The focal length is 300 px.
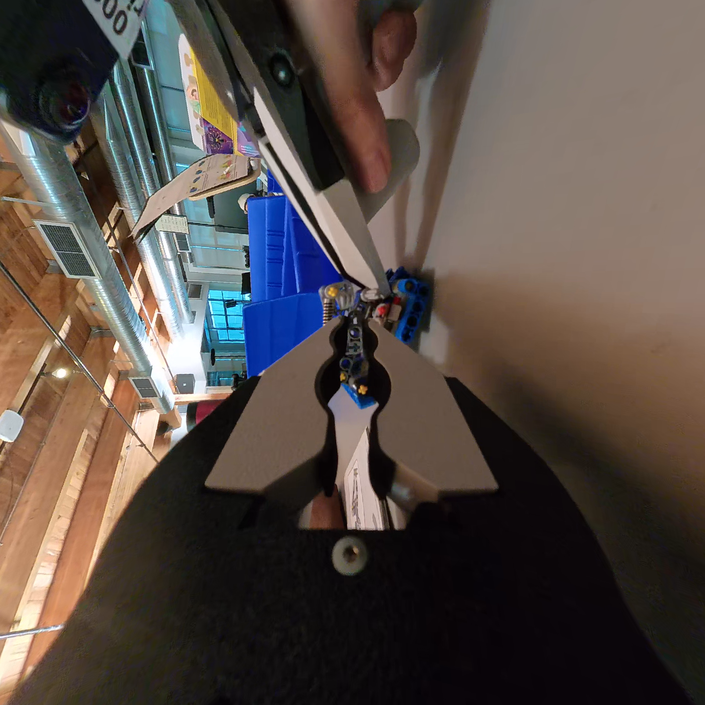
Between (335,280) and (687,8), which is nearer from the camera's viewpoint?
(687,8)

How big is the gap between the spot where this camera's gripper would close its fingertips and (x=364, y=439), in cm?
13.9

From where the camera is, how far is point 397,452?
7.2 cm

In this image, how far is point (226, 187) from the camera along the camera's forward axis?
866 millimetres

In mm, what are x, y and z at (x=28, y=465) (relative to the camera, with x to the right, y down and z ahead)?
(-3797, 1326, 3462)

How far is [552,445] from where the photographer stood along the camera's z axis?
90mm

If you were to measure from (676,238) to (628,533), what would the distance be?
0.226 feet

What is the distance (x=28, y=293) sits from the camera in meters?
3.504

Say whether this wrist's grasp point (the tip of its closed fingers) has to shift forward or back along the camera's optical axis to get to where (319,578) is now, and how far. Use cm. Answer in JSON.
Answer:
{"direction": "back", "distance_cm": 10.5}

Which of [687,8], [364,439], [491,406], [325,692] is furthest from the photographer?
[364,439]

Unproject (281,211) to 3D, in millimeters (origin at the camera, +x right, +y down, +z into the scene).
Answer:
(-99, -196, 410)

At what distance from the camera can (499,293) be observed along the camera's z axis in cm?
11.1

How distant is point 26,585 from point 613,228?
5.051 metres

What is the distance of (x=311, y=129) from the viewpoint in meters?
0.113

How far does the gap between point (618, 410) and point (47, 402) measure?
5.474 metres

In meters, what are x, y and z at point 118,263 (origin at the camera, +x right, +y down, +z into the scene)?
(-3.730, -1.419, 4.713)

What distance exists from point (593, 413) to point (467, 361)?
52mm

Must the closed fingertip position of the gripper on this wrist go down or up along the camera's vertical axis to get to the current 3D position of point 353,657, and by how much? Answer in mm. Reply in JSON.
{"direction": "down", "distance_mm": 55}

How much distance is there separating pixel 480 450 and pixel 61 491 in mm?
5149

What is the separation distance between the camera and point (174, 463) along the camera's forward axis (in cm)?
6.9

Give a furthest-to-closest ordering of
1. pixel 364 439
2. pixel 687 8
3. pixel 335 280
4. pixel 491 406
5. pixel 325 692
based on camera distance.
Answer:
pixel 335 280
pixel 364 439
pixel 491 406
pixel 687 8
pixel 325 692

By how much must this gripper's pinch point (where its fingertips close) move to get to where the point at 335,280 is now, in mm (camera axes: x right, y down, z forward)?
(-18, -63, 167)

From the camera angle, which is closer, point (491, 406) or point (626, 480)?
point (626, 480)

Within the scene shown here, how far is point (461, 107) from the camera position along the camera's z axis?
0.427 ft

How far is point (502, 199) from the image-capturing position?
109 mm

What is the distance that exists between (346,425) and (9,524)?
16.309 feet
